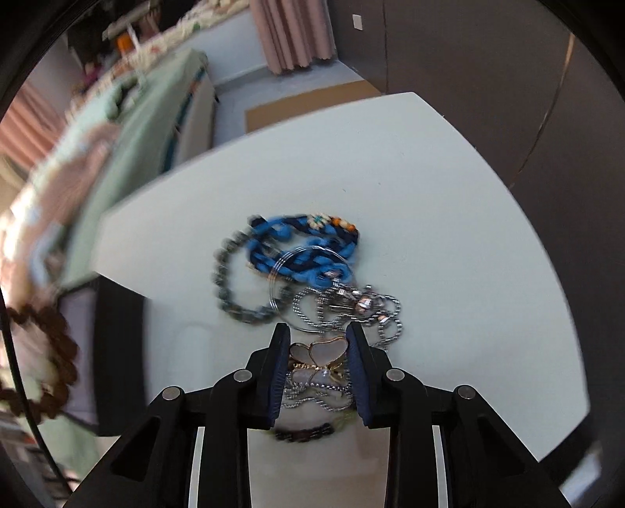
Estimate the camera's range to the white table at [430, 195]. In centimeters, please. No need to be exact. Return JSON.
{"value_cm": 16}
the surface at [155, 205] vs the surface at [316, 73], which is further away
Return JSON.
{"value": "surface at [316, 73]"}
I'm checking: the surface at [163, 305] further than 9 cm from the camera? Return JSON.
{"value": true}
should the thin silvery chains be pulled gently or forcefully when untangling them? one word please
gently
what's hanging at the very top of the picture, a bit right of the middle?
a pinkish curtain
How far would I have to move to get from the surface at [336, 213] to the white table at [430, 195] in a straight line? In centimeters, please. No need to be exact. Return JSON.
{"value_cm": 7}
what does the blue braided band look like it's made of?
fabric or cord
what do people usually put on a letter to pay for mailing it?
a postage stamp
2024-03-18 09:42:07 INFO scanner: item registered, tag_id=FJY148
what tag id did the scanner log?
the scanner logged tag id FJY148.
